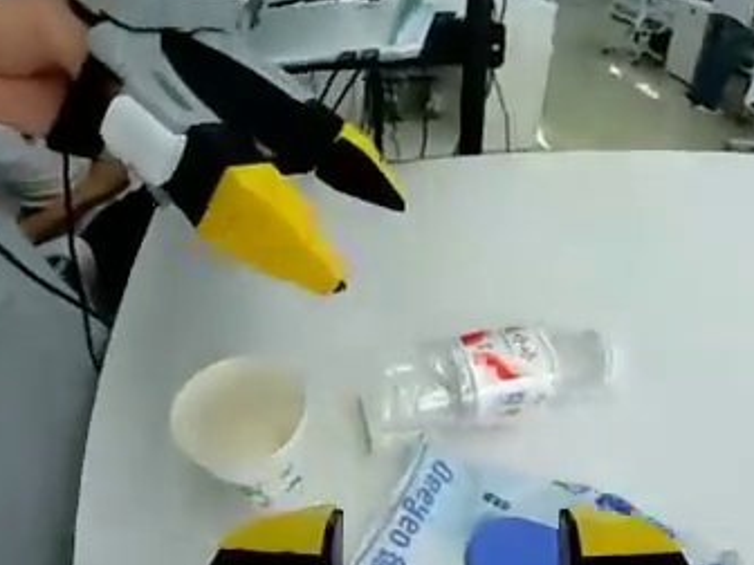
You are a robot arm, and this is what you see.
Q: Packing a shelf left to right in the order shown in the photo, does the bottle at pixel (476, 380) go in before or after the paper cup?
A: After
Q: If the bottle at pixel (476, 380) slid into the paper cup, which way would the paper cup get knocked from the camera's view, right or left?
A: Left
